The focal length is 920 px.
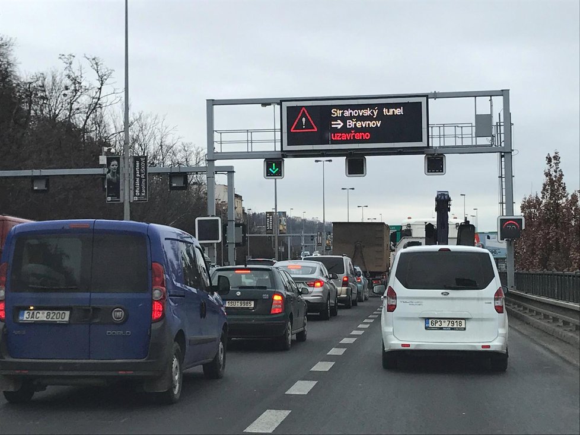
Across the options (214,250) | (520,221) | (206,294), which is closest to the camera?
(206,294)

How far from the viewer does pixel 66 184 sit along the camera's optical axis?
50688 mm

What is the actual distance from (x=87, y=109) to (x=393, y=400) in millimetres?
54019

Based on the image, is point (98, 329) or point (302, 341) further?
point (302, 341)

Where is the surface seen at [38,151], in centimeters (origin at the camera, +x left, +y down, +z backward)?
(1356, -357, -4941)

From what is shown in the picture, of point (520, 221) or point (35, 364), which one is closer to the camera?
point (35, 364)

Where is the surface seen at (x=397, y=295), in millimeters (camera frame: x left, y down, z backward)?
(-1463, 1066, -12508)

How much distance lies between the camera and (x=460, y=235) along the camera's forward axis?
2894 centimetres

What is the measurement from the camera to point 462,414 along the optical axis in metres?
8.84

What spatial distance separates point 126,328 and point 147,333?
209 millimetres

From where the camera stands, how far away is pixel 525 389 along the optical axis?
10.7 m

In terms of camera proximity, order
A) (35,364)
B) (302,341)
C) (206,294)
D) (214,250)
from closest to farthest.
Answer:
(35,364) → (206,294) → (302,341) → (214,250)

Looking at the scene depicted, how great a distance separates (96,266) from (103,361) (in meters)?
0.93

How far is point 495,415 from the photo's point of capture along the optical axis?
8758 millimetres

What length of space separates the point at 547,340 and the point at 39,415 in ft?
37.8

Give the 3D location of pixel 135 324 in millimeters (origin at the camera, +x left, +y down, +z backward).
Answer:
(1508, 1045, -8930)

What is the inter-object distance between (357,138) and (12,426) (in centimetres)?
2376

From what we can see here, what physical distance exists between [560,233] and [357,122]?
29726 millimetres

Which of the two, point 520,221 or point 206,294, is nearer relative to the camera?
point 206,294

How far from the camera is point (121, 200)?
107 feet

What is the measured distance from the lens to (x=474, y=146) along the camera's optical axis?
103ft

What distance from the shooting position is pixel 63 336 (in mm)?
8945

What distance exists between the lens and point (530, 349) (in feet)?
52.3
